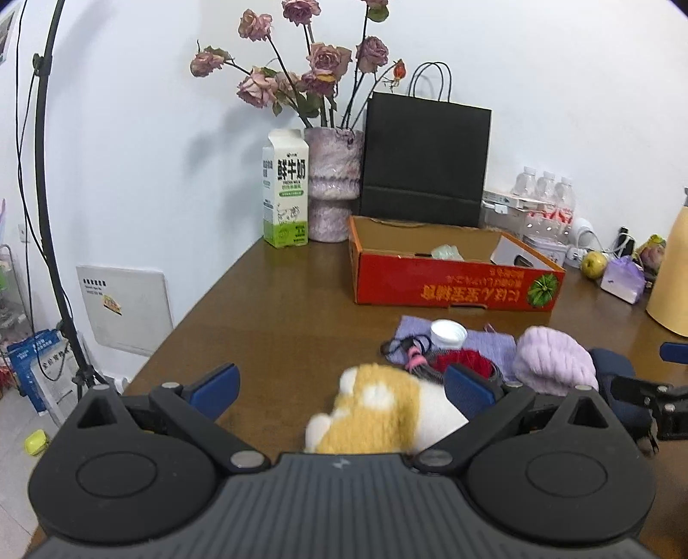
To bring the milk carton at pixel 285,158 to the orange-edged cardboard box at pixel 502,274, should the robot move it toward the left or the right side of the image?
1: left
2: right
2
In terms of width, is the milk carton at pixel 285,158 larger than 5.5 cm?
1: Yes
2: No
1
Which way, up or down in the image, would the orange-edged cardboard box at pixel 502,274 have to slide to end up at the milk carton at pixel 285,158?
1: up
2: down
1
